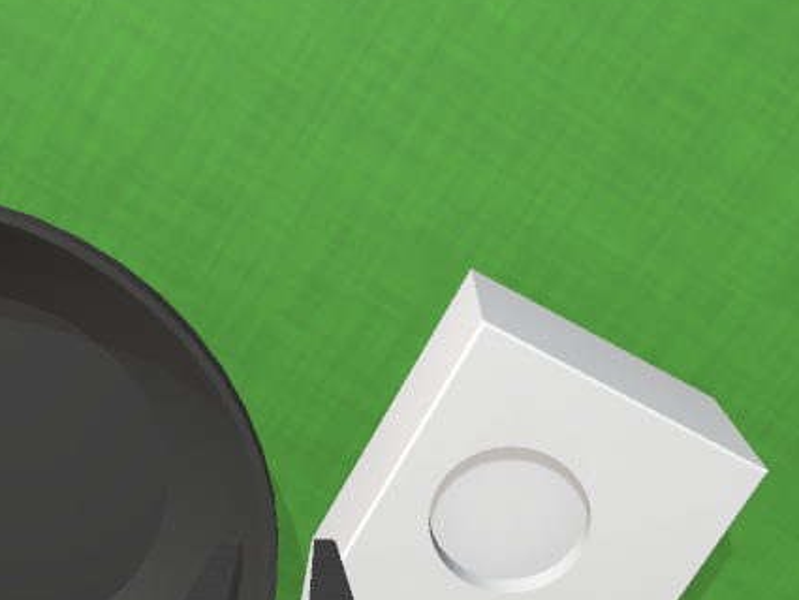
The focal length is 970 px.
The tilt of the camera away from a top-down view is 18 deg.
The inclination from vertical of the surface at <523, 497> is 90 deg.
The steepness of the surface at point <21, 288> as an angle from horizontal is 30 deg.
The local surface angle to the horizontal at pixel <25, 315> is 1 deg.
